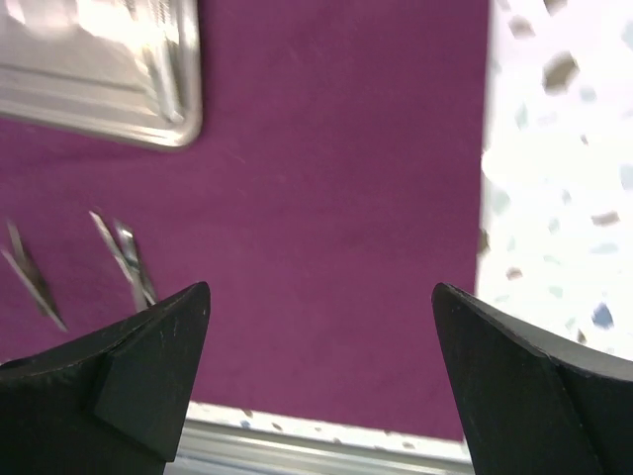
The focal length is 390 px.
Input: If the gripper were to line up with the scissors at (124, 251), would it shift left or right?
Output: Left.
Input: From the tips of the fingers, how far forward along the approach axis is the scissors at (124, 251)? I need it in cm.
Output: Around 14.4 cm.
